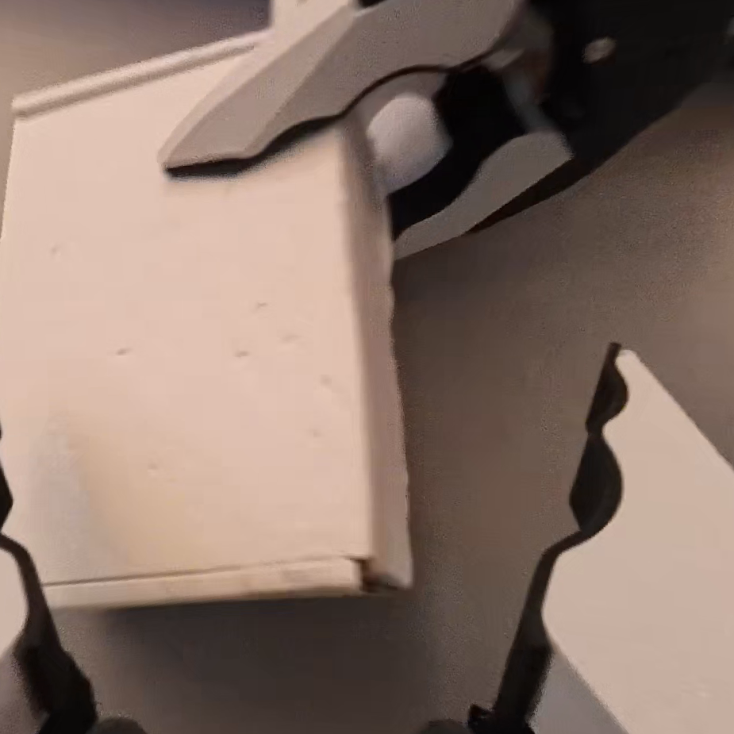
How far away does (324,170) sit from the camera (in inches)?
6.63

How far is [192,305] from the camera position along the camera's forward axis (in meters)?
0.16

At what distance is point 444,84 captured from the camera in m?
0.22

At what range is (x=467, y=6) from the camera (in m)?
0.16

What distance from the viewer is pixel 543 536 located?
0.24m

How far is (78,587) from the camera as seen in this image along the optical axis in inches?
5.64

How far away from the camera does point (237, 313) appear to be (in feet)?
0.52

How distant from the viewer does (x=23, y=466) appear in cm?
15.8

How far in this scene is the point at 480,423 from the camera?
25.0 centimetres
